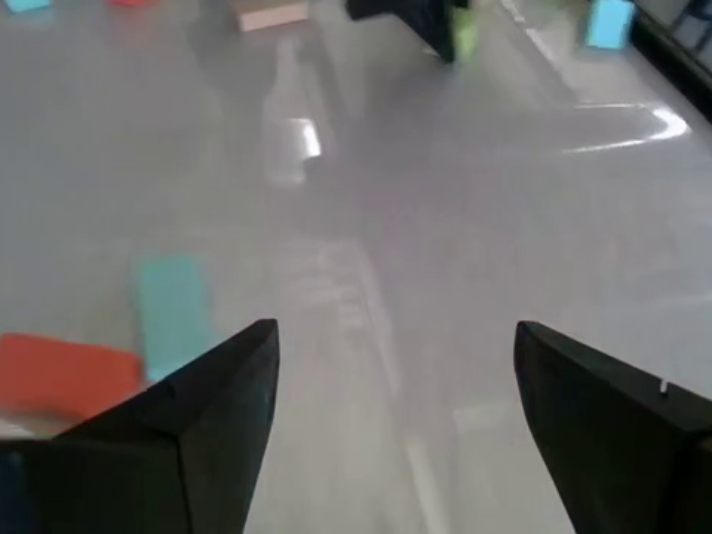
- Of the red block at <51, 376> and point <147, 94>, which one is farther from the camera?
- Point <147, 94>
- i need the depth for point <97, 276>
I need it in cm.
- 24.7 centimetres
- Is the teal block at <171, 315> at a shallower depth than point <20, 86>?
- Yes
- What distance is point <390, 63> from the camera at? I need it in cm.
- 38.7 centimetres
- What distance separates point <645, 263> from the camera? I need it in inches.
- 11.1 inches
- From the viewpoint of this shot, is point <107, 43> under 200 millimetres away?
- No
